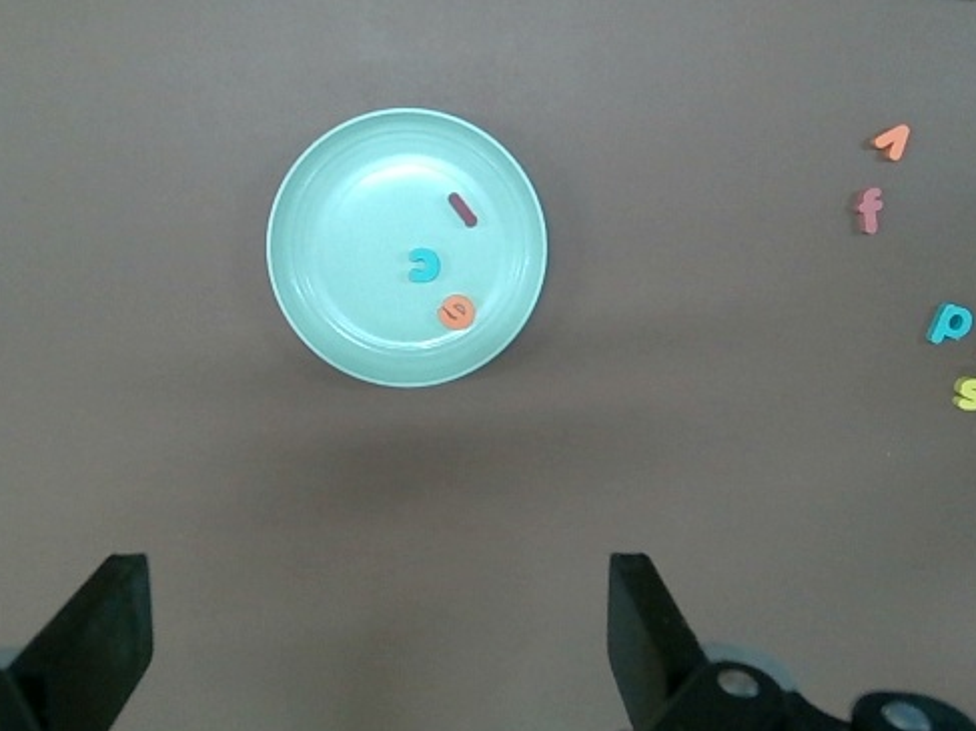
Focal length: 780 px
Question: For my lab report, what is the width of the green plate (meters)? A rough figure will do. Number only.
Answer: 0.20

Question: In this picture, how far from the camera is the green plate (meters)? A rough figure will do. Number only.
Answer: 0.57

